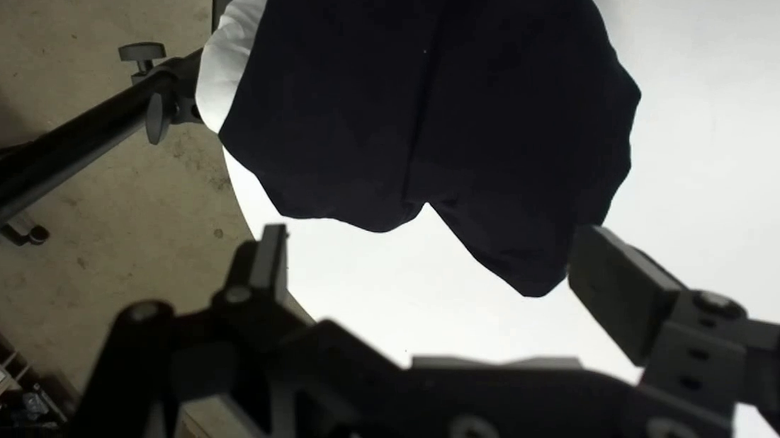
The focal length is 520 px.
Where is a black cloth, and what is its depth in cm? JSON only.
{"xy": [437, 90], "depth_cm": 30.3}
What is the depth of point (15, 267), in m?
2.101
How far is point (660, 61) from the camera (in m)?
0.455
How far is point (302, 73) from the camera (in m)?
0.299
